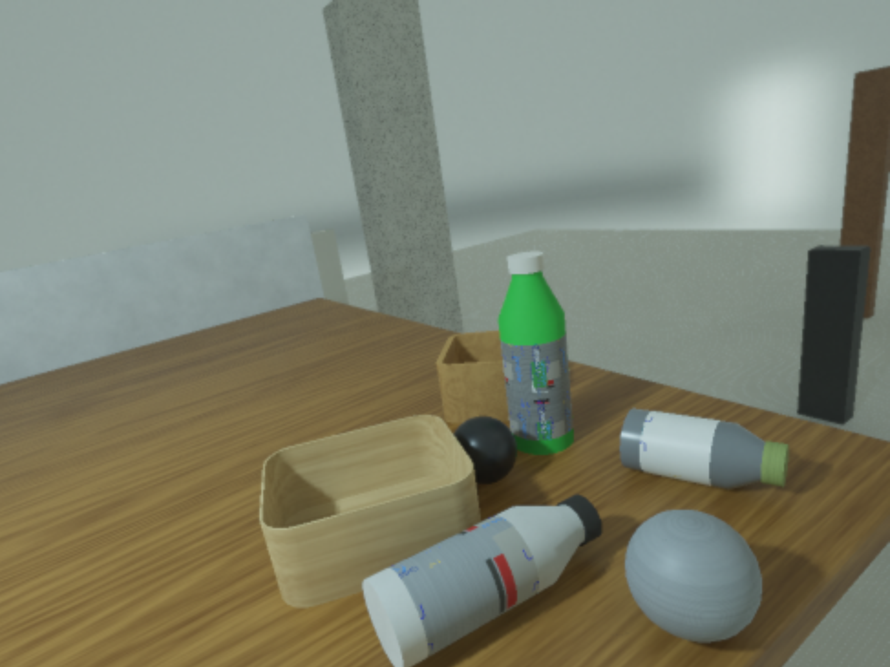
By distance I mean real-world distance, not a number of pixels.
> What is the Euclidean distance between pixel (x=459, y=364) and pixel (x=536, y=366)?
about 0.111 m
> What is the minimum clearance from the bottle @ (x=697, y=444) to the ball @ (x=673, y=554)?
about 0.088 m
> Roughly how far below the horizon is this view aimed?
about 17 deg
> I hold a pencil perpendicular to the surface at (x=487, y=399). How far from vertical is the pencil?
about 90 deg
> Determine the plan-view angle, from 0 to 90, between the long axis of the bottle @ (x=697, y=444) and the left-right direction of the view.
about 36 deg
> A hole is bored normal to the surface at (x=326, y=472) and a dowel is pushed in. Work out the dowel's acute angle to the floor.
about 0 deg
